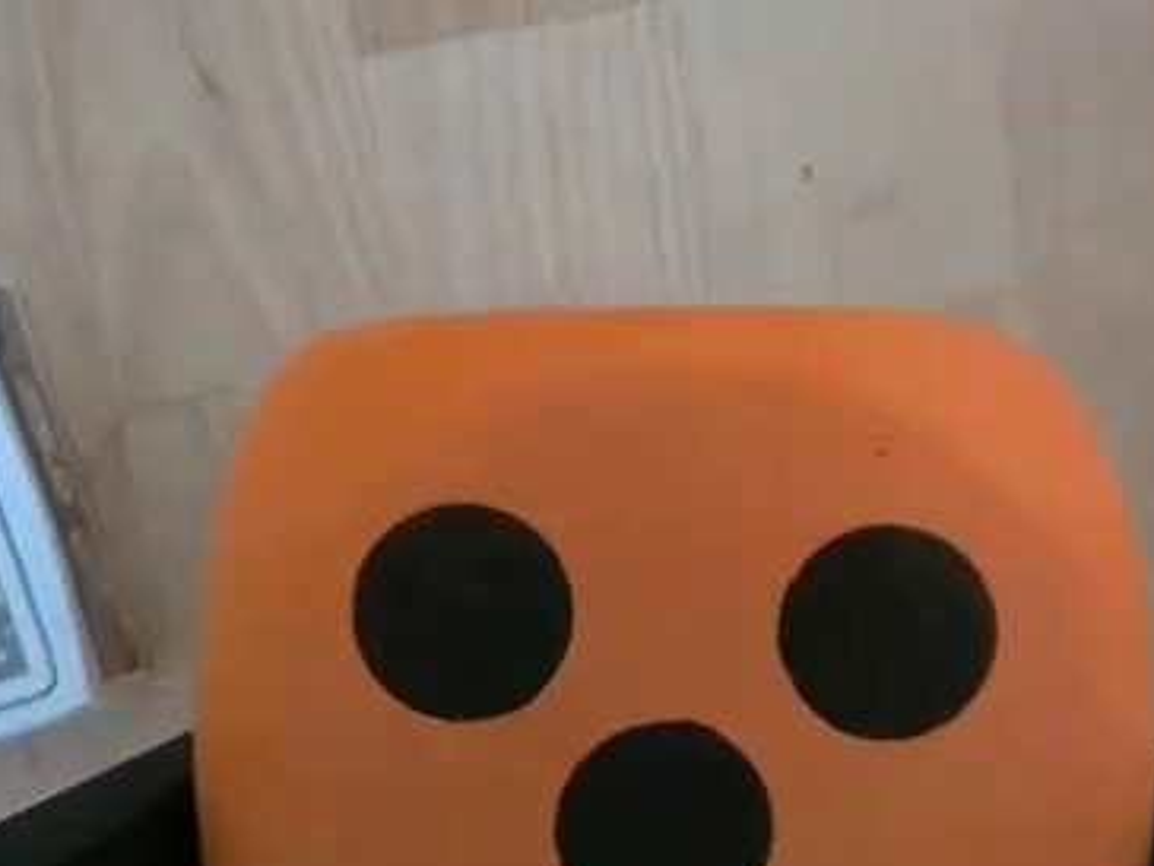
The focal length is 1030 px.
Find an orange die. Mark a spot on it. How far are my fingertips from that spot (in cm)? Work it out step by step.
Where the fingertips would meet: at (642, 751), depth ~ 10.9 cm
Orange die: at (676, 762), depth ~ 7.6 cm
Ahead = object depth - fingertip depth = 7.6 - 10.9 = -3.3 cm
Right of the fingertips ~ -0.1 cm
Down from the fingertips ~ -0.5 cm
Straight-line distance = sqrt(ahead**2 + right**2 + down**2) = sqrt((-3.3)**2 + (-0.1)**2 + (-0.5)**2) = 3.3 cm
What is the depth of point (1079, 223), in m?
0.150
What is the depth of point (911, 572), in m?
0.075
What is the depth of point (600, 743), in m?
0.076
